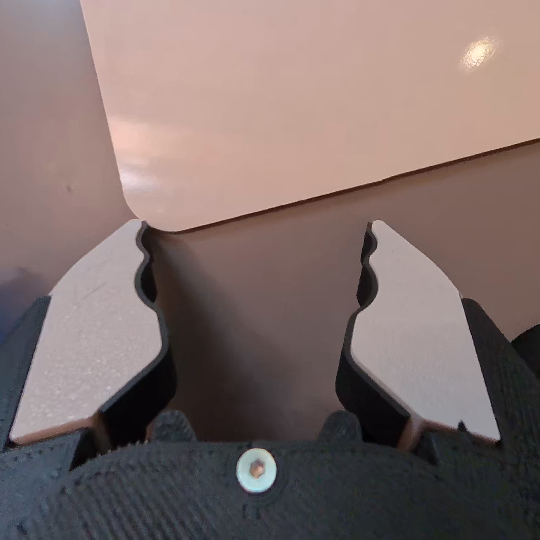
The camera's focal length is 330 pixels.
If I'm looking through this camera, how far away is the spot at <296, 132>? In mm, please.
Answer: 141 millimeters
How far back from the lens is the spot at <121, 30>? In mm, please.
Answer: 137 millimeters
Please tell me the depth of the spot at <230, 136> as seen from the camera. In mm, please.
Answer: 140 millimeters
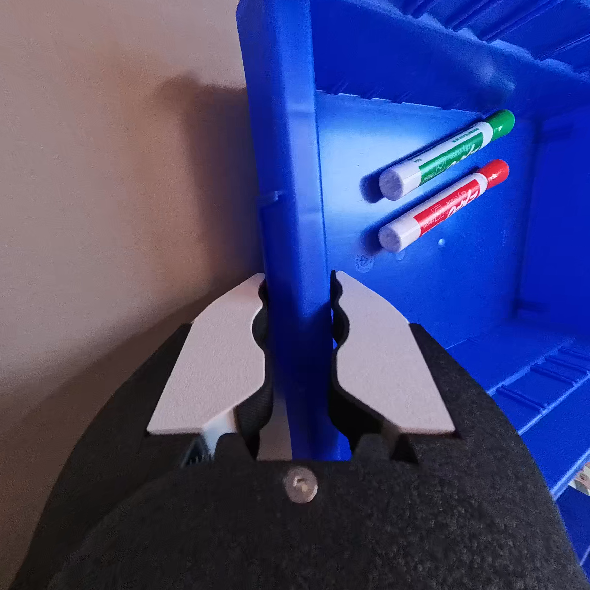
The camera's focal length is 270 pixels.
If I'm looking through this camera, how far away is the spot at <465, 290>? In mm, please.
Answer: 230 millimeters
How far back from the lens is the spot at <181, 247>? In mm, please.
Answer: 126 millimeters
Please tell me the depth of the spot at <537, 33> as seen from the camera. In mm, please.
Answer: 118 millimeters
